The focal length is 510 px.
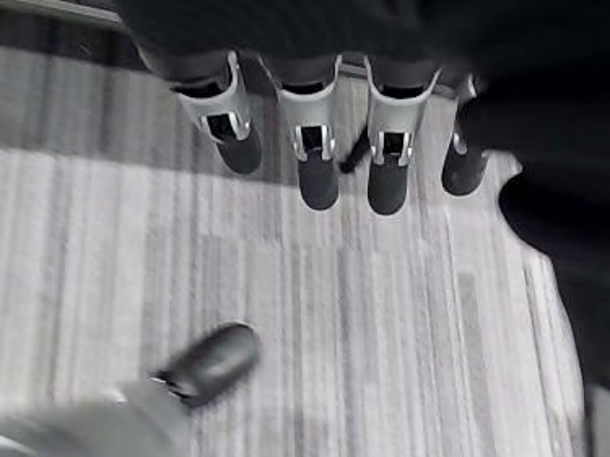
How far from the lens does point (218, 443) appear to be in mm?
619

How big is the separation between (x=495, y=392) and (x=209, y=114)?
75.5 cm

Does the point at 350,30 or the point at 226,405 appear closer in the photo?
the point at 350,30

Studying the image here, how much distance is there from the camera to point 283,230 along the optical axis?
0.738 m

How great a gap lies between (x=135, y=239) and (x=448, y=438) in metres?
0.517

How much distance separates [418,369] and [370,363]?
0.082 metres

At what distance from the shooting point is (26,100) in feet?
2.305

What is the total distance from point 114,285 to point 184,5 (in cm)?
61.6

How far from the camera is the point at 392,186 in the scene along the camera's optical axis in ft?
0.602

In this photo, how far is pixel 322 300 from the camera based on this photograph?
2.362 feet

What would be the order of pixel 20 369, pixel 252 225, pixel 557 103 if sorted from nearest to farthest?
pixel 557 103 → pixel 20 369 → pixel 252 225

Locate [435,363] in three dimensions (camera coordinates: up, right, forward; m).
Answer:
(-0.206, 0.198, 0.743)

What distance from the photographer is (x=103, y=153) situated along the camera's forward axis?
27.72 inches

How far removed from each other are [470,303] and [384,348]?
0.594 feet

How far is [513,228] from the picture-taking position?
0.244 ft

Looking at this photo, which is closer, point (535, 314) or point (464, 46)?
point (464, 46)

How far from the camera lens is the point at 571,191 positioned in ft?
0.200

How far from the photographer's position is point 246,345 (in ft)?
2.126

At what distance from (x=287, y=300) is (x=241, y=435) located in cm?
18.5

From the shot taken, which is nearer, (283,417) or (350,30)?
(350,30)

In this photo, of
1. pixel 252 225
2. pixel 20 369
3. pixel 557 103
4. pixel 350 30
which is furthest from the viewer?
pixel 252 225

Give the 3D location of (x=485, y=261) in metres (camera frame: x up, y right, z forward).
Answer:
(-0.055, 0.309, 0.840)

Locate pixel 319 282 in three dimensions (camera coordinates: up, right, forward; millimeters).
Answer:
(-78, 22, 729)
